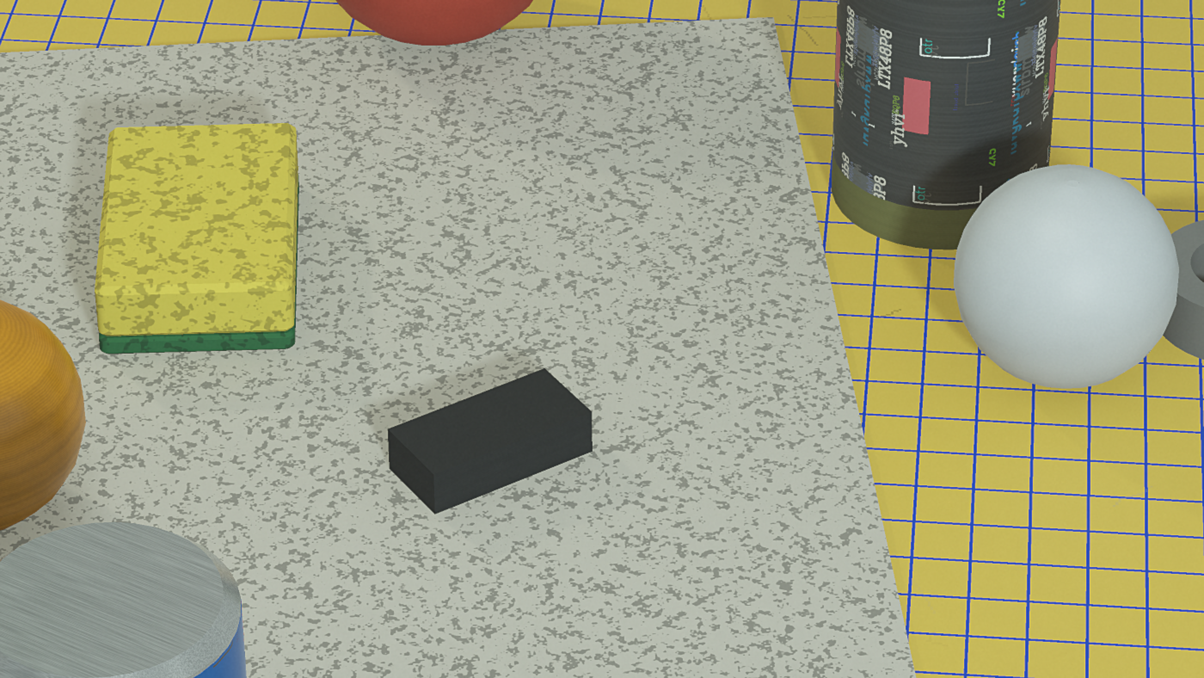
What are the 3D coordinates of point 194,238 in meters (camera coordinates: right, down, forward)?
(-0.124, -0.031, 1.312)

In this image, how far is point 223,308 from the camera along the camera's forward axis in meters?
1.296

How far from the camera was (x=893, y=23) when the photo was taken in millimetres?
1310

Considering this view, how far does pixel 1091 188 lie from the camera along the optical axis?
126.1 cm

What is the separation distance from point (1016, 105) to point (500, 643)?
258 millimetres

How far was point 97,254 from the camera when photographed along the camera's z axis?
1.348 metres

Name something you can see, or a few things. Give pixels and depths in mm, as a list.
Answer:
- block (489, 440): 1245 mm

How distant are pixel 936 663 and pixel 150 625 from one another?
10.57 inches

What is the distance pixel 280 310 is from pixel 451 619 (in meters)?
0.139

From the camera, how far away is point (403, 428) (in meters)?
1.251

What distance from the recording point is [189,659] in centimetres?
100.4

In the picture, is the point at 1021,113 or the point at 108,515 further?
the point at 1021,113

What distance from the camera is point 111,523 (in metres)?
1.042

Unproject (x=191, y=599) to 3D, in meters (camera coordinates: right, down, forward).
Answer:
(-0.097, 0.062, 1.019)

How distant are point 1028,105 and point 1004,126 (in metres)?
0.010

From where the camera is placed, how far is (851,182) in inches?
53.42

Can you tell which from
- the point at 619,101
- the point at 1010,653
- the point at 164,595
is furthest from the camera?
the point at 619,101

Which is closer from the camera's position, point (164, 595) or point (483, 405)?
point (164, 595)
